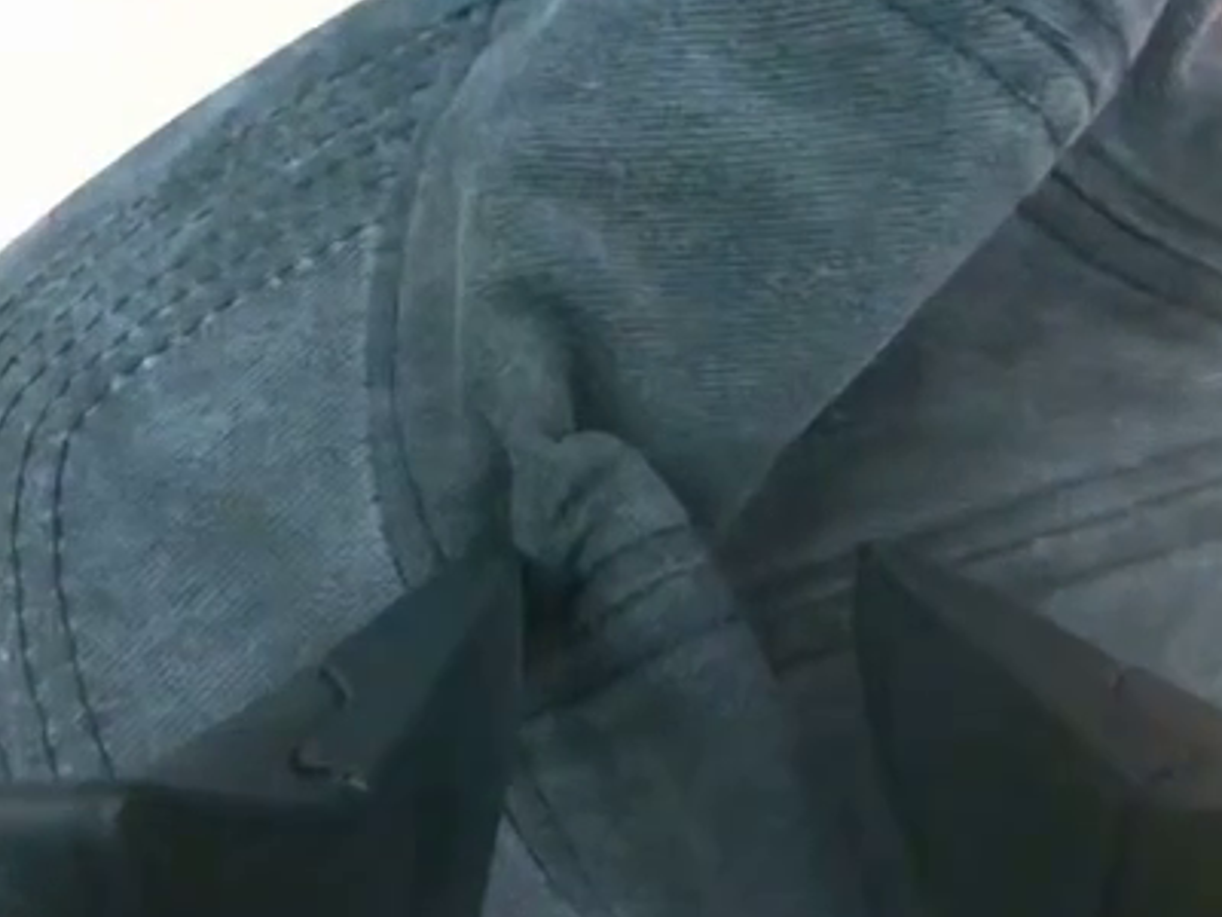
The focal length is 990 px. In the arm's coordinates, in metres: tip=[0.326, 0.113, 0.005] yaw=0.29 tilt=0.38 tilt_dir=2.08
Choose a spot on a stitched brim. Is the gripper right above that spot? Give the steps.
Stitched brim: at (35, 530)
Going straight down, the gripper lands at: (698, 578)
Gap right in the image ≈ -0.079 m
Gap up in the image ≈ 0.004 m
Image right, in the arm's axes = (cos(yaw), sin(yaw)) = (cos(0.29), sin(0.29)) = (0.958, 0.286)
Image up, in the arm's axes = (-sin(yaw), cos(yaw)) = (-0.286, 0.958)
Move = gap right · image right + gap up · image up = -0.079 · (0.958, 0.286) + 0.004 · (-0.286, 0.958) = (-0.077, -0.019) m
Target = tip + move = (0.326, 0.113) + (-0.077, -0.019) = (0.249, 0.094) m
Distance to move = √((-0.077)² + (-0.019)²) = 0.079 m
Lined up (within 0.02 m)? 0.079 ≥ 0.02, so no
